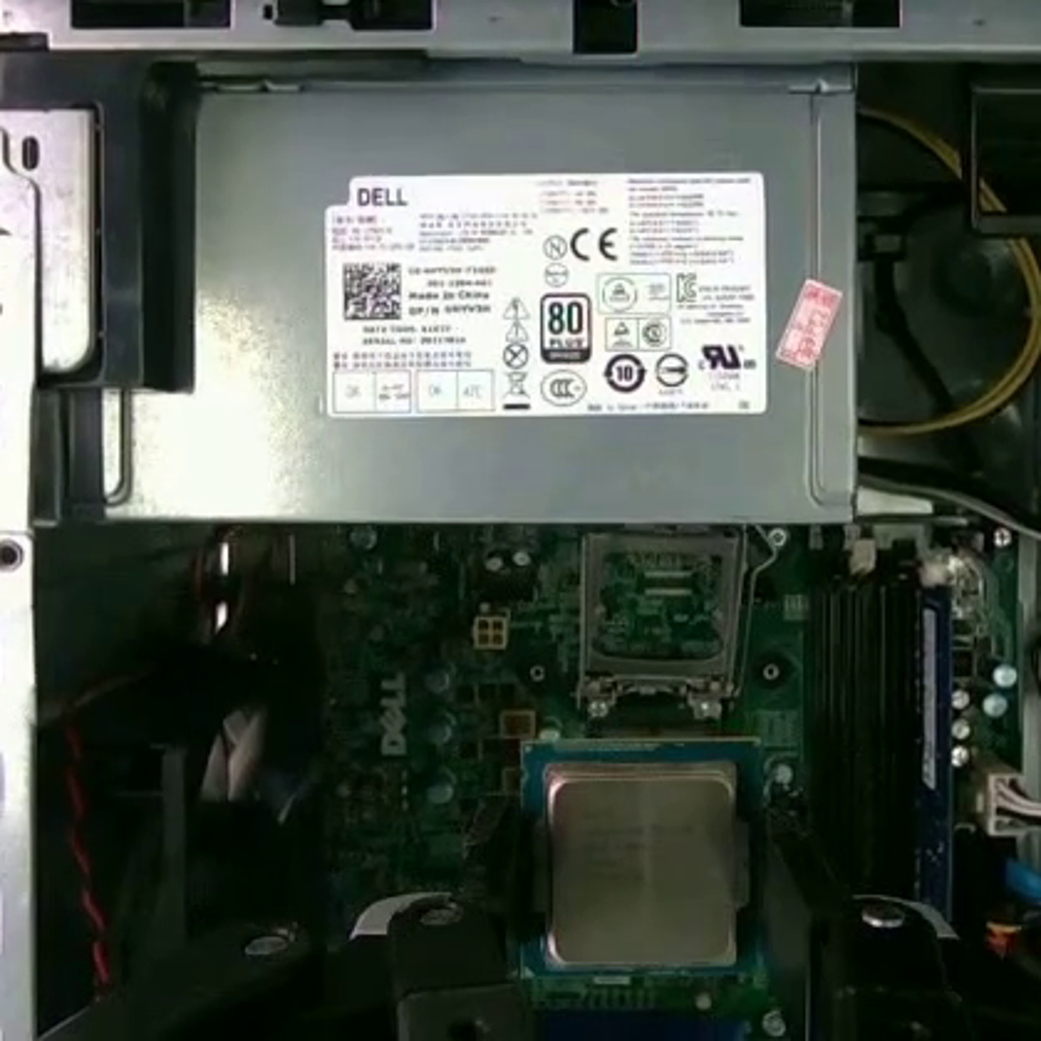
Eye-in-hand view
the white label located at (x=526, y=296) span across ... 0.042 meters
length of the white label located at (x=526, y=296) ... 0.077 meters
